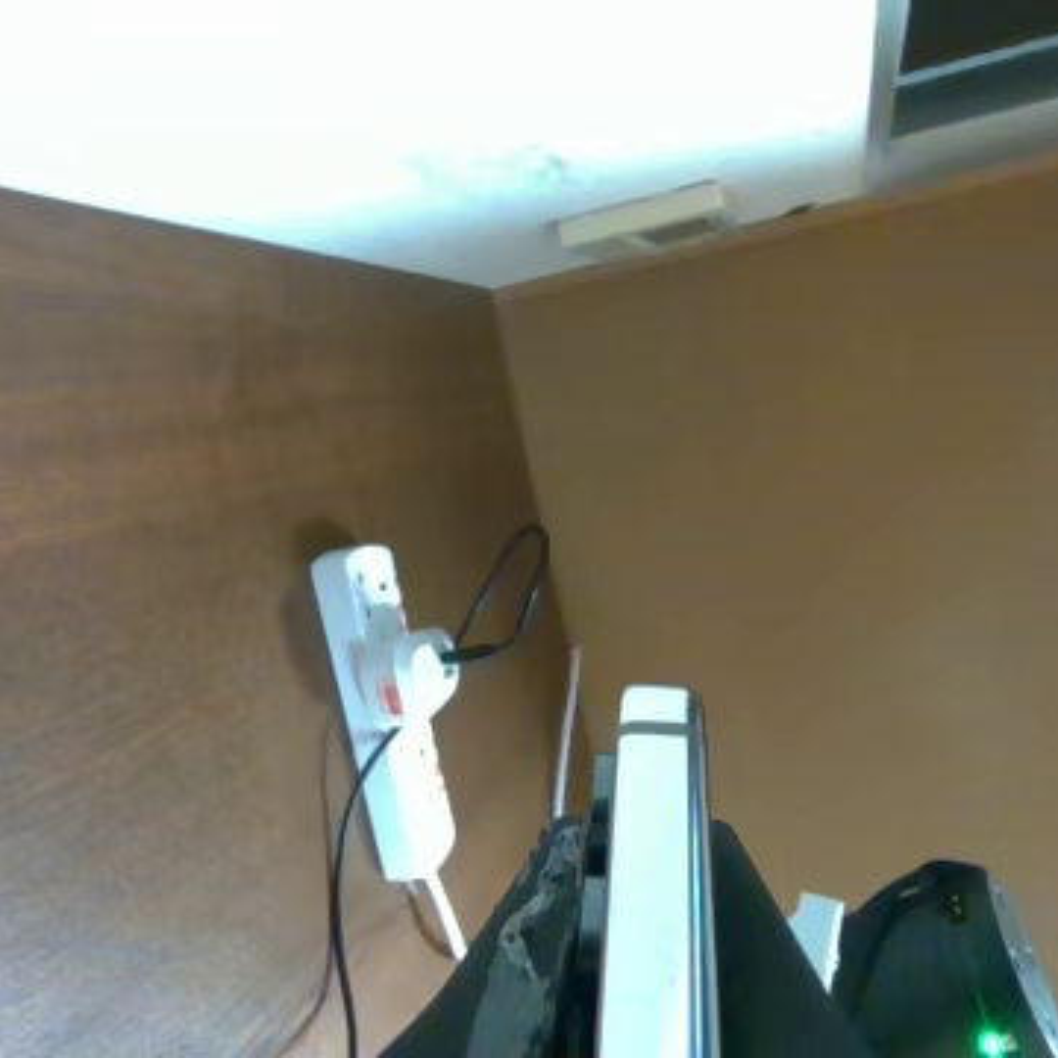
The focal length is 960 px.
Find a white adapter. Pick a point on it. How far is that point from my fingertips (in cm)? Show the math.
Where the fingertips would meet: at (648, 868), depth ≈ 9.5 cm
White adapter: at (398, 680), depth ≈ 54.5 cm
Forward = object depth - fingertip depth = 54.5 - 9.5 = 45.0 cm
Right of the fingertips ≈ -14.7 cm
Down from the fingertips ≈ 5.2 cm
Straight-line distance = sqrt(forward^2 + right^2 + down^2) = sqrt(45.0^2 + (-14.7)^2 + 5.2^2) = 47.6 cm
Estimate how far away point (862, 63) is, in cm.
47.2
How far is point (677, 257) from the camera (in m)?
0.903
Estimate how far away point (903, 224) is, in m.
0.852
